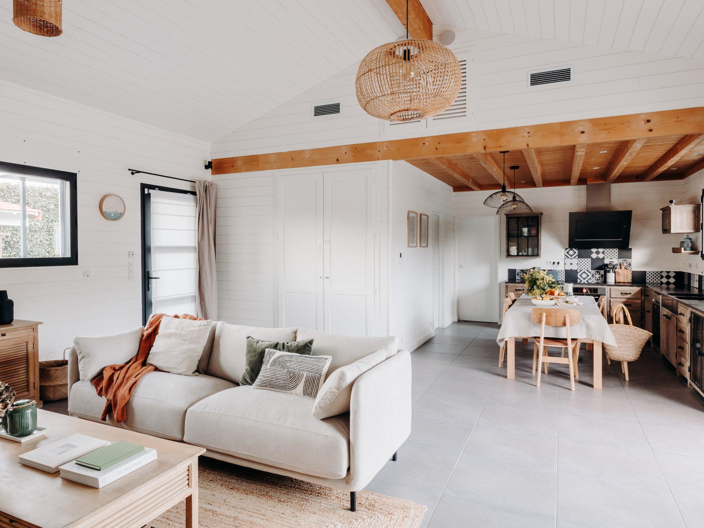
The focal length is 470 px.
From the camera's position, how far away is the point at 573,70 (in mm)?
4803

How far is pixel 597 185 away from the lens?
824 cm

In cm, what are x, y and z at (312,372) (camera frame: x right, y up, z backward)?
(-26, -71, -308)

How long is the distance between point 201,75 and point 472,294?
6527 millimetres

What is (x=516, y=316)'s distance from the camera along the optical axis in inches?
206

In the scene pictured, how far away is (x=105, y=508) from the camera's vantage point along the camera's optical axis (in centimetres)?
178

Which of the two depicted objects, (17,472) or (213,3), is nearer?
(17,472)

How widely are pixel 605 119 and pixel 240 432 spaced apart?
4443mm

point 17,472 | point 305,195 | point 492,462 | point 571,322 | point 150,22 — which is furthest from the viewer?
point 305,195

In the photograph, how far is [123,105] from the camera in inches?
200

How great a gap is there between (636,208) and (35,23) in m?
8.67

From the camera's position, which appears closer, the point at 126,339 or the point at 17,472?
the point at 17,472

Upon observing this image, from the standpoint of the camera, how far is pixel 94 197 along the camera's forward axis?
4977mm

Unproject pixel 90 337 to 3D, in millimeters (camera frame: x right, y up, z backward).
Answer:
(-2019, -565, -3550)

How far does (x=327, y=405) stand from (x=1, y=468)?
1.56 m

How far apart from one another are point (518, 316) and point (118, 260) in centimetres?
453

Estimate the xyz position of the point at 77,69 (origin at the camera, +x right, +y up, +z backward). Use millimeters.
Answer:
(-2563, 1817, -4293)

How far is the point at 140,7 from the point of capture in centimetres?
386

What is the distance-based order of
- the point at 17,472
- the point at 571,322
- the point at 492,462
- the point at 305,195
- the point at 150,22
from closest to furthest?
the point at 17,472, the point at 492,462, the point at 150,22, the point at 571,322, the point at 305,195

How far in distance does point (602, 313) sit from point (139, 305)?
6.53 meters

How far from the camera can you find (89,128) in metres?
4.93

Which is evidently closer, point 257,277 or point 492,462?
point 492,462

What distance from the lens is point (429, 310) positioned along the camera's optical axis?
772cm
